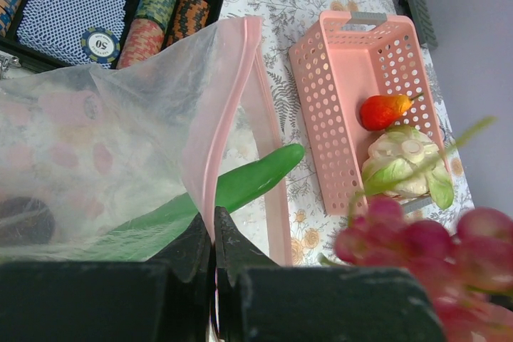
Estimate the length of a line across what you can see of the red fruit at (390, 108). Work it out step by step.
Real size ≈ 4.6 cm
Endpoints: (390, 95), (392, 124)
Size in pixels = sqrt((392 - 390)^2 + (124 - 95)^2) = 29 px
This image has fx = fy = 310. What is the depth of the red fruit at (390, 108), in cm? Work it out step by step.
Distance = focal length * real size / size in pixels = 310 * 4.6 / 29 = 49.2 cm
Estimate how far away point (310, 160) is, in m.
0.474
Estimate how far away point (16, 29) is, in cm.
30.3
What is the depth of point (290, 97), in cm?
47.4
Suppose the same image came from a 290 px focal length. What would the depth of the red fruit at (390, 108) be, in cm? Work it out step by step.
Distance = focal length * real size / size in pixels = 290 * 4.6 / 29 = 46.0 cm
